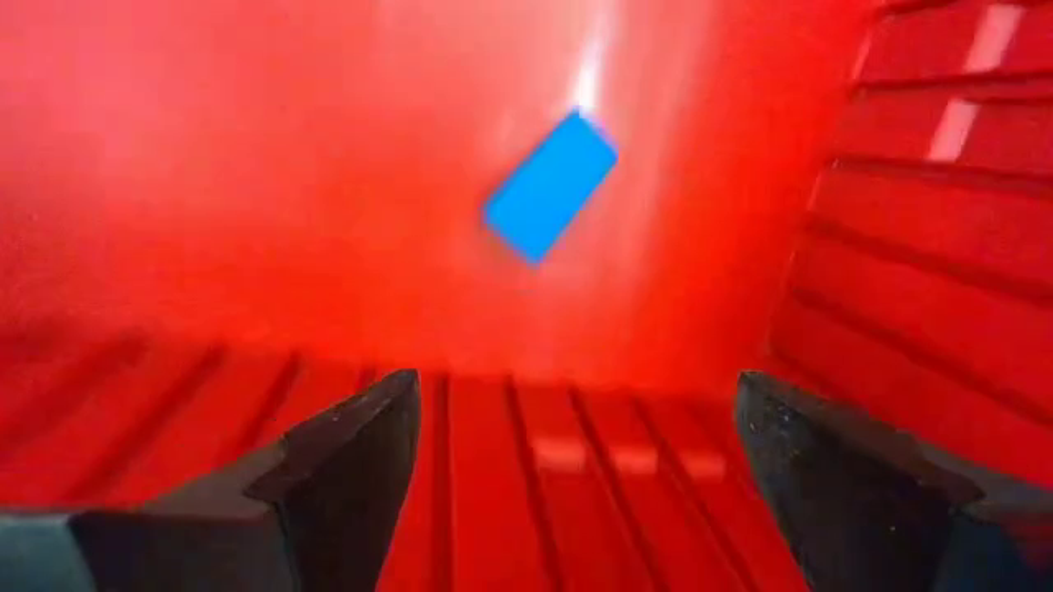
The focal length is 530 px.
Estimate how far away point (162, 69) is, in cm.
18.8
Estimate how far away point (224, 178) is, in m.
0.206
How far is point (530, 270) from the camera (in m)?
0.243
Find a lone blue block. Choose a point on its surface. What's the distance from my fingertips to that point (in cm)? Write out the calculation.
Where the fingertips would meet: at (580, 394), depth ~ 11.0 cm
Lone blue block: at (552, 186), depth ~ 22.7 cm
Forward = object depth - fingertip depth = 22.7 - 11.0 = 11.7 cm
Right of the fingertips ~ -0.1 cm
Down from the fingertips ~ -6.8 cm
Total distance = sqrt(forward**2 + right**2 + down**2) = sqrt(11.7**2 + (-0.1)**2 + (-6.8)**2) = 13.5 cm
